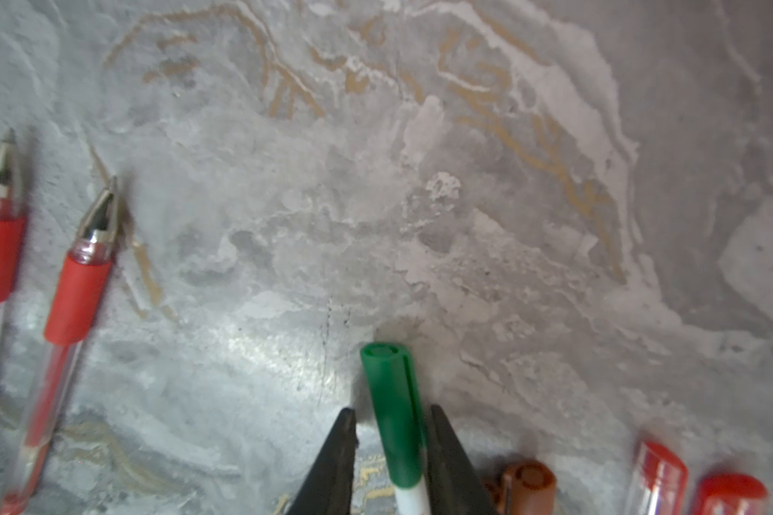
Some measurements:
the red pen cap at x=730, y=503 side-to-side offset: Right: 10 centimeters.
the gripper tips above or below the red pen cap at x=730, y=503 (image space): Above.
